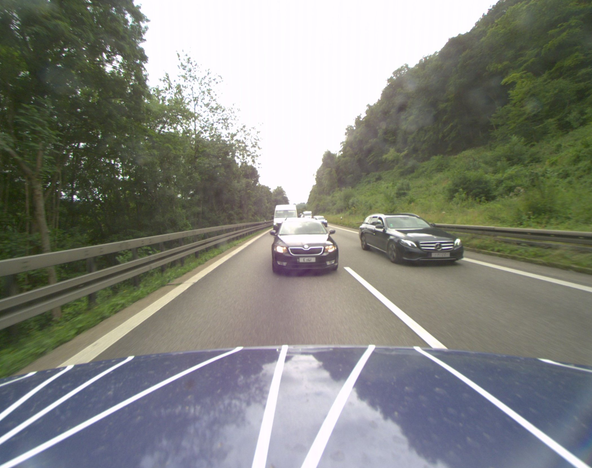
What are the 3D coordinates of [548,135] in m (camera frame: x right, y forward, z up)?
(42.58, 44.39, 16.77)

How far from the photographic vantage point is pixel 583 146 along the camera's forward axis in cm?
2881

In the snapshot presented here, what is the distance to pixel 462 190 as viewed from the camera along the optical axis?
93.5 feet

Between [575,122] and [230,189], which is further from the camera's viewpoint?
[575,122]

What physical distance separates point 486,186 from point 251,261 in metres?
35.3

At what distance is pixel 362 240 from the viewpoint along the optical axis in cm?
1092

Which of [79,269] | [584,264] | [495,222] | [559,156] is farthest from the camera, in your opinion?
[559,156]

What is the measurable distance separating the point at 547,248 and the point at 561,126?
2198 inches

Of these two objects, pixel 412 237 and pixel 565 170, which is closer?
pixel 412 237

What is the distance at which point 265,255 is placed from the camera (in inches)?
422

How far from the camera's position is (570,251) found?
22.2 ft

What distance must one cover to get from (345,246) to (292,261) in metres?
6.40

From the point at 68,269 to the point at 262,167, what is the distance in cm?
2252

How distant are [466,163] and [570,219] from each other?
58220 mm

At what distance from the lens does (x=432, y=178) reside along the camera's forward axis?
67.9 meters

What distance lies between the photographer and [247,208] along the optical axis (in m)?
45.0

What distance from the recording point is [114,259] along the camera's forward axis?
4.86 metres

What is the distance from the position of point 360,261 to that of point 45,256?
1065cm

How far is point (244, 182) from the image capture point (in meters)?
32.5

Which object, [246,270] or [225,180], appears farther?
[225,180]

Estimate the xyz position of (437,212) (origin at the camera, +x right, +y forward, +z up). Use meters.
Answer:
(10.57, 19.80, 1.64)

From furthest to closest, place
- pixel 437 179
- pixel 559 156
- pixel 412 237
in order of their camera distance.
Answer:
pixel 437 179
pixel 559 156
pixel 412 237

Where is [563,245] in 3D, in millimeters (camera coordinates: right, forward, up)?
(7259, 7381, -286)
